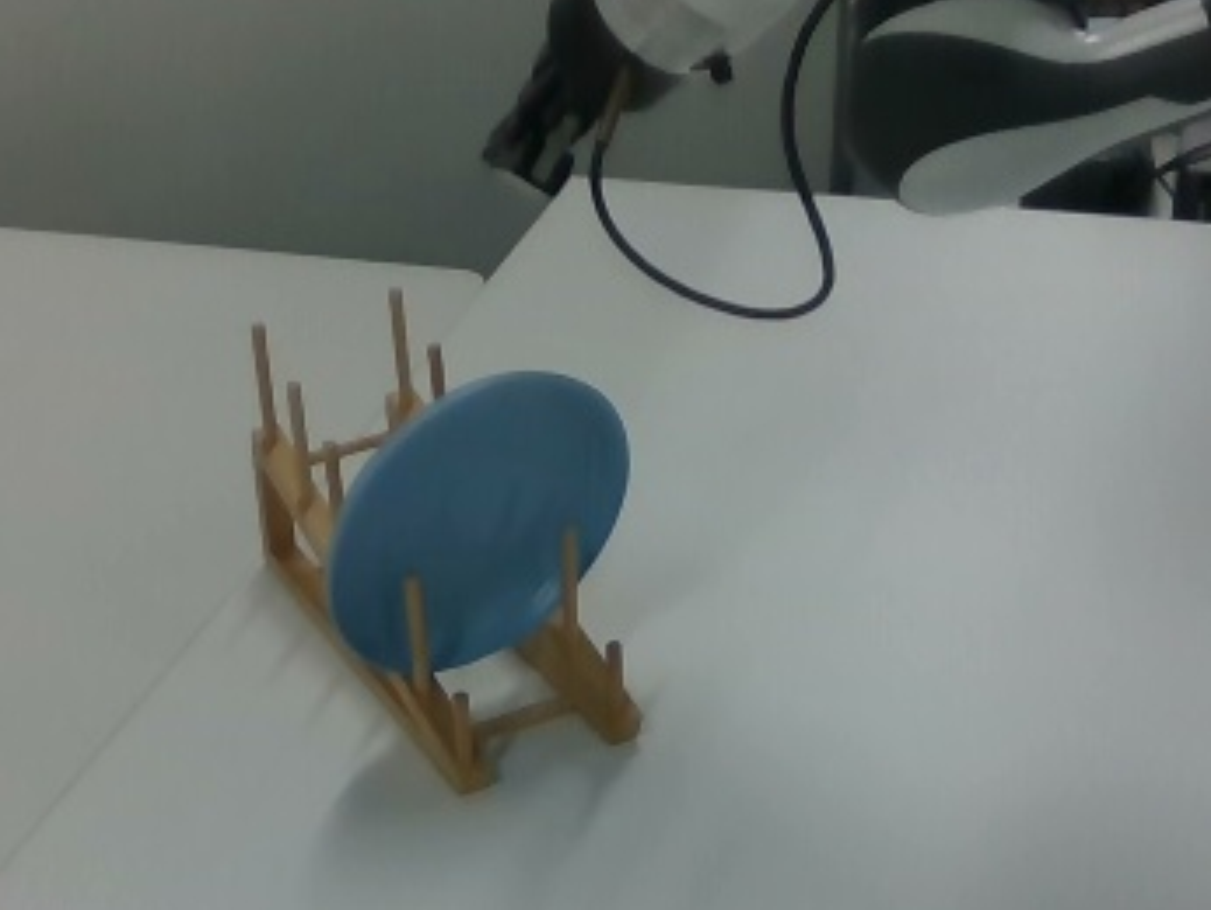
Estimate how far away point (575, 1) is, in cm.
99.8
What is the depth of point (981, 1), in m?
0.88
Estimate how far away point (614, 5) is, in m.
0.96
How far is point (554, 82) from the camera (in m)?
1.05
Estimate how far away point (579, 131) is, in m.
1.05
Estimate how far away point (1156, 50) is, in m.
0.85
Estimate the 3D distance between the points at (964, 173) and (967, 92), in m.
0.04
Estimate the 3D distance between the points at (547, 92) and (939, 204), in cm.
23.5
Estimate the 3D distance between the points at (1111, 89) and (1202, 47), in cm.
3.7
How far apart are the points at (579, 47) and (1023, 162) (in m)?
0.23
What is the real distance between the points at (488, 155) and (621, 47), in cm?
16.8
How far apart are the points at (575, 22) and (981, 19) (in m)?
0.21
